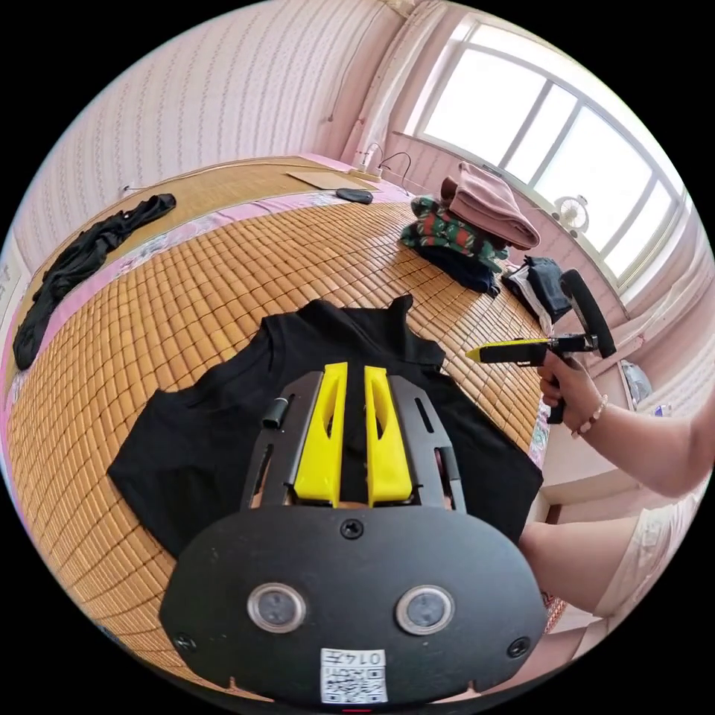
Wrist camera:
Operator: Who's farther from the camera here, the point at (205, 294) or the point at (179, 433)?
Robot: In terms of distance to the camera, between the point at (205, 294) and the point at (179, 433) the larger belongs to the point at (205, 294).
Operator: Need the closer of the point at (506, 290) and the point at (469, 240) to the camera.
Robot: Of the point at (506, 290) and the point at (469, 240), the shallower in depth is the point at (469, 240).
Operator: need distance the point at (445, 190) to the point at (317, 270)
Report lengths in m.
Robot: Going straight from the point at (445, 190) to the point at (317, 270) covers 0.59 m.
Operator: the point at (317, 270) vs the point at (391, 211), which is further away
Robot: Checking the point at (317, 270) against the point at (391, 211), the farther from the camera turns out to be the point at (391, 211).
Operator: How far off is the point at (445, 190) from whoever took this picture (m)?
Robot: The distance from the camera to the point at (445, 190) is 0.58 m.
